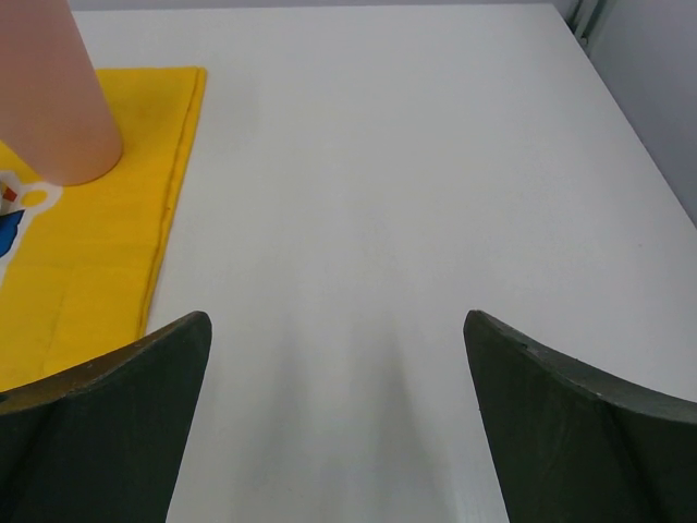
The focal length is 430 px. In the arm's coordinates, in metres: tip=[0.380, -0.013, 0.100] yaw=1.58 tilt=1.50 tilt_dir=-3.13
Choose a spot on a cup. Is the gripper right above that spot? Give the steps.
Cup: at (57, 120)
Going straight down, the gripper lands at: (339, 401)
Gap right in the picture ≈ -0.169 m
Gap up in the picture ≈ 0.145 m
Picture right, in the arm's axes = (cos(yaw), sin(yaw)) = (cos(1.58), sin(1.58)) = (-0.009, 1.000)
Picture up, in the arm's axes = (-sin(yaw), cos(yaw)) = (-1.000, -0.009)
Move = gap right · picture right + gap up · picture up = -0.169 · (-0.009, 1.000) + 0.145 · (-1.000, -0.009) = (-0.143, -0.170) m
Goal = tip + move = (0.380, -0.013) + (-0.143, -0.170) = (0.237, -0.183) m
Distance to move = √((-0.143)² + (-0.170)²) = 0.222 m
Lined up (within 0.02 m)? 0.222 ≥ 0.02, so no
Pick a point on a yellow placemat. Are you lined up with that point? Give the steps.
Yellow placemat: at (81, 260)
Going straight down, the gripper lands at: (339, 401)
Gap right in the picture ≈ -0.157 m
Gap up in the picture ≈ 0.081 m
Picture right, in the arm's axes = (cos(yaw), sin(yaw)) = (cos(1.58), sin(1.58)) = (-0.009, 1.000)
Picture up, in the arm's axes = (-sin(yaw), cos(yaw)) = (-1.000, -0.009)
Move = gap right · picture right + gap up · picture up = -0.157 · (-0.009, 1.000) + 0.081 · (-1.000, -0.009) = (-0.080, -0.158) m
Goal = tip + move = (0.380, -0.013) + (-0.080, -0.158) = (0.300, -0.171) m
Distance to move = √((-0.080)² + (-0.158)²) = 0.177 m
Lined up (within 0.02 m)? 0.177 ≥ 0.02, so no
